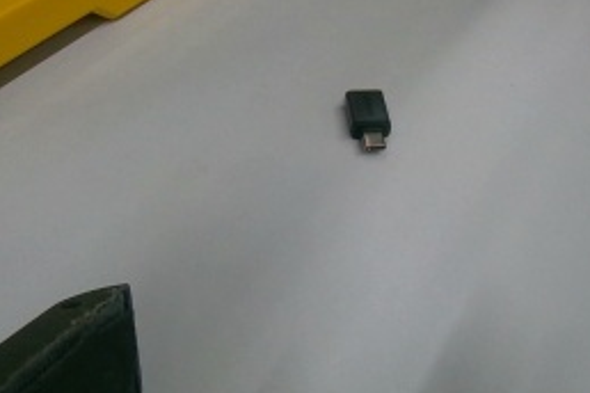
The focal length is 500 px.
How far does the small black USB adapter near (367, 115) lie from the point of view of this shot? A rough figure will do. 18 cm.
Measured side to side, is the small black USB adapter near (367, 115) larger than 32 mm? No.
